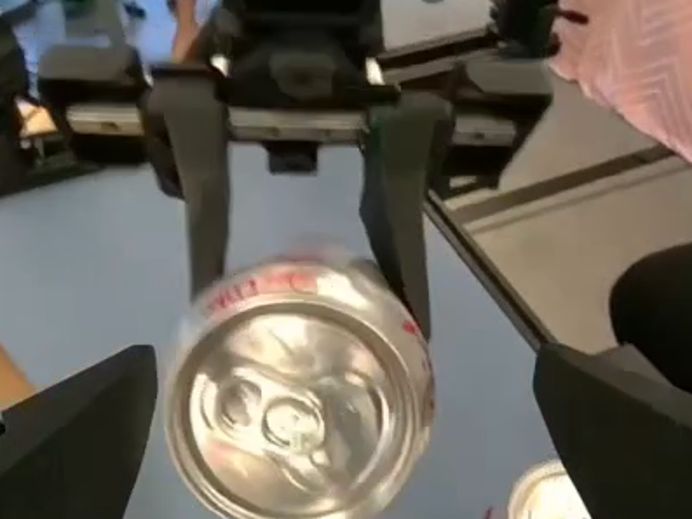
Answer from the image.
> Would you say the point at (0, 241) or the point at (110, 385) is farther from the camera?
point at (0, 241)
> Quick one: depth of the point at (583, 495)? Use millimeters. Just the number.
96
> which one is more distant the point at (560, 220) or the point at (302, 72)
point at (560, 220)
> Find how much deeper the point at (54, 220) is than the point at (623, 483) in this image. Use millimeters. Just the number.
452
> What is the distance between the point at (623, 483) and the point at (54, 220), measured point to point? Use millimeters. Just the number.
565
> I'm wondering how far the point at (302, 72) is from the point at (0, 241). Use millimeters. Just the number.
440
